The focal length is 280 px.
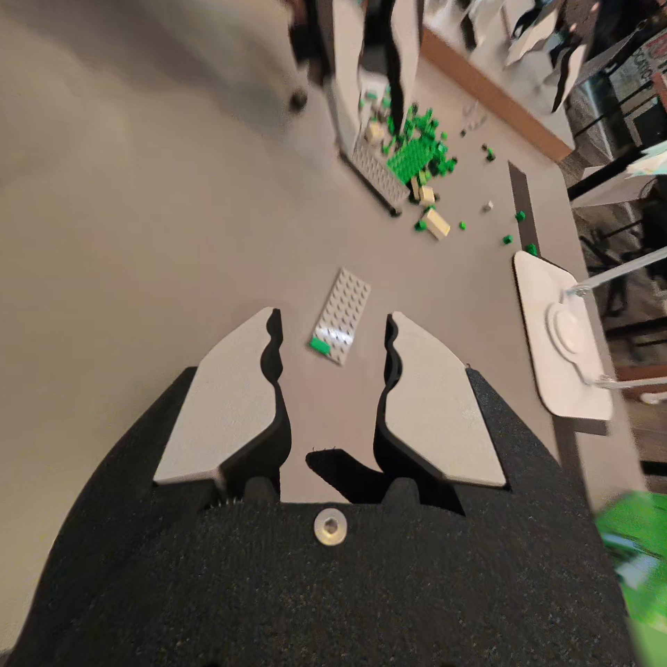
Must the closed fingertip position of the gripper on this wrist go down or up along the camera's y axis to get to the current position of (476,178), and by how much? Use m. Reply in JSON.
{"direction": "up", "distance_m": 0.216}

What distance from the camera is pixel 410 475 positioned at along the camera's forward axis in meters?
0.068

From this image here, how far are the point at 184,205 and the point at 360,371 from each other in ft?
0.597

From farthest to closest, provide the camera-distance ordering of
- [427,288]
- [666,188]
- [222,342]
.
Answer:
[666,188], [427,288], [222,342]

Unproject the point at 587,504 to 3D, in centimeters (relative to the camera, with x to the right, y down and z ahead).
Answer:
(28.8, 19.3, 31.7)

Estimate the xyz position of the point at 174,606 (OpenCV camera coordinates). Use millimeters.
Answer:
(-23, 40, 41)

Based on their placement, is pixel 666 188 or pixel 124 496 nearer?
pixel 124 496

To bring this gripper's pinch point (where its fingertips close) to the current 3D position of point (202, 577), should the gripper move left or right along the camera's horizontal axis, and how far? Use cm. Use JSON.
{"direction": "left", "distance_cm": 2.0}

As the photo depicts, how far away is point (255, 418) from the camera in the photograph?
74 mm

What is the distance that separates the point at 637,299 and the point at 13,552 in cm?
377.1

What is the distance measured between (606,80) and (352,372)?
593.0 centimetres

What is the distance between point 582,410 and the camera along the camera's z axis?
1.179 ft

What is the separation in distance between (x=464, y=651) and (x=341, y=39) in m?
0.297

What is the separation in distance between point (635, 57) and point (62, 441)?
6.167 metres

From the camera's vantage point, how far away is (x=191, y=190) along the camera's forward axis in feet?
0.680

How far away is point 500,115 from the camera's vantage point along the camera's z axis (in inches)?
19.52

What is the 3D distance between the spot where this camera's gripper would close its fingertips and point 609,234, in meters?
3.406

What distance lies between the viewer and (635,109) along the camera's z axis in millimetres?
3461

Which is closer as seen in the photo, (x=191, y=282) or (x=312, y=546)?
(x=312, y=546)

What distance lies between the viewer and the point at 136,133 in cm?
20.0

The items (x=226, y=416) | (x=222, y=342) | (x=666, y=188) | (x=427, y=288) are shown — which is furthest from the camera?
(x=666, y=188)

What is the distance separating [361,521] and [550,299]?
47.2 cm

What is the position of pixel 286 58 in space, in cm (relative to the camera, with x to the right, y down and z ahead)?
(-4.8, -28.5, 29.0)

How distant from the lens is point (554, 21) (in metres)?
0.464

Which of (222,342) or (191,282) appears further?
(191,282)

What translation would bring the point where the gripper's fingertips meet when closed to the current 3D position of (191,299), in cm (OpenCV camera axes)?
(-9.6, -1.3, 4.4)

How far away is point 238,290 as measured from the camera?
20.4 cm
